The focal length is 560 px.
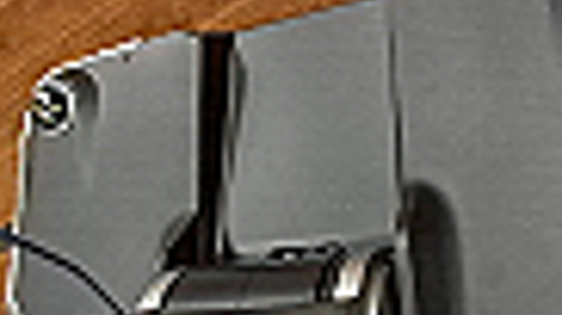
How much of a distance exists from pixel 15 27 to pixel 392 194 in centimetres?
87.1

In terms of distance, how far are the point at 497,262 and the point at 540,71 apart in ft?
0.488

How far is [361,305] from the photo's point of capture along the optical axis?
13.09 inches

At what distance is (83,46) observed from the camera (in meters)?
1.012

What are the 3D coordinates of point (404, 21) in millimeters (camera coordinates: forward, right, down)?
(464, 104, -114)

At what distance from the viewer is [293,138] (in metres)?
0.524

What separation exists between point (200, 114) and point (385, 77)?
7.04 inches

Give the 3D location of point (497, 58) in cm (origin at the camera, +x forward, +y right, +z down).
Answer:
(41.8, 16.8, -7.7)

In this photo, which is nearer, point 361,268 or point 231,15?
point 361,268

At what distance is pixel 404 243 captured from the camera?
389 millimetres

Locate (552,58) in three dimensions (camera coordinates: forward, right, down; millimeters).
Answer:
(398, 204, -75)

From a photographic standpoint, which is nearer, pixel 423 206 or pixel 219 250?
pixel 423 206

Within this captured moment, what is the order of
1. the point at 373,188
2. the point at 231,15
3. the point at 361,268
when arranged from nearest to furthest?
1. the point at 361,268
2. the point at 373,188
3. the point at 231,15

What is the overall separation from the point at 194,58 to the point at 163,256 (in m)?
0.191

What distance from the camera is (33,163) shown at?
2.067 ft

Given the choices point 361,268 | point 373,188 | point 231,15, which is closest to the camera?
point 361,268

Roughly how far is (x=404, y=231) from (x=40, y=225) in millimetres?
393

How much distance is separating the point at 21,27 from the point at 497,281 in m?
0.976

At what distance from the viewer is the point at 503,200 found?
38.9 cm

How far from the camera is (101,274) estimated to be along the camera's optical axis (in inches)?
21.87

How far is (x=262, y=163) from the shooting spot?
0.532m

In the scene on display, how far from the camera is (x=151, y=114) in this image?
0.572 m
